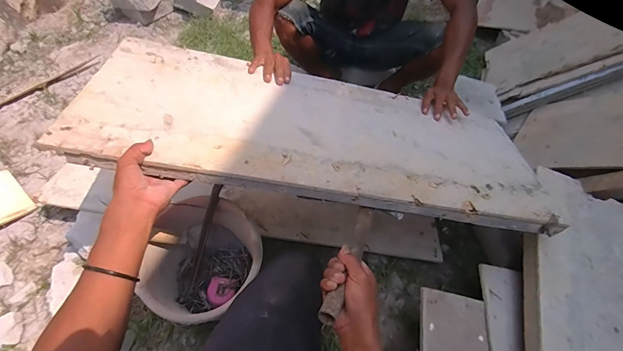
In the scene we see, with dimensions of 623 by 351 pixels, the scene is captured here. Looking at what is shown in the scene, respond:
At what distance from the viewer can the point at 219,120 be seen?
58.6 cm

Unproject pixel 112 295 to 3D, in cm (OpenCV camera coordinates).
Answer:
(-23.6, 14.3, 39.4)

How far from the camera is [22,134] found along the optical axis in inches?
48.91

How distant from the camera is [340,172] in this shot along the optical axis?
1.888ft

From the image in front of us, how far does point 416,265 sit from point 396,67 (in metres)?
0.766

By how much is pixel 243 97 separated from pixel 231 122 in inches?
3.60

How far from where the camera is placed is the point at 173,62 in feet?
2.255

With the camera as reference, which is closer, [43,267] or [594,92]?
[43,267]

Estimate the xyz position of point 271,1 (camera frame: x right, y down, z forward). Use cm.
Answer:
(-11.1, -48.1, 92.0)

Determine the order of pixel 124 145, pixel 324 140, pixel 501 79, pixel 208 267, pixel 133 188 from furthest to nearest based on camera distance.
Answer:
pixel 501 79
pixel 208 267
pixel 324 140
pixel 124 145
pixel 133 188

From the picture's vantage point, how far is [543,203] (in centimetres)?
68.2

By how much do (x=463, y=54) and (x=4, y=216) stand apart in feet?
4.605

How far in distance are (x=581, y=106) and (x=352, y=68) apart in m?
0.768

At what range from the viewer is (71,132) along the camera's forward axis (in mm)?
478

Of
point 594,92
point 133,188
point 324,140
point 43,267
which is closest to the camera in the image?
point 133,188

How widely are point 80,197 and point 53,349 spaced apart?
2.401 ft

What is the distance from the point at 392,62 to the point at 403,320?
91.1 centimetres

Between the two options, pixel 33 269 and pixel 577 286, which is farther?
pixel 33 269

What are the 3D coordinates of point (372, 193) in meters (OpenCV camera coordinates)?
(0.104, 0.031, 0.561)

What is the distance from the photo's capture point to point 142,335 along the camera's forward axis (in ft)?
2.624

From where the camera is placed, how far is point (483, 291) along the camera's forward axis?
73.2cm

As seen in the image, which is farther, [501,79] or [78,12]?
[78,12]

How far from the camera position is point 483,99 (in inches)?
49.37
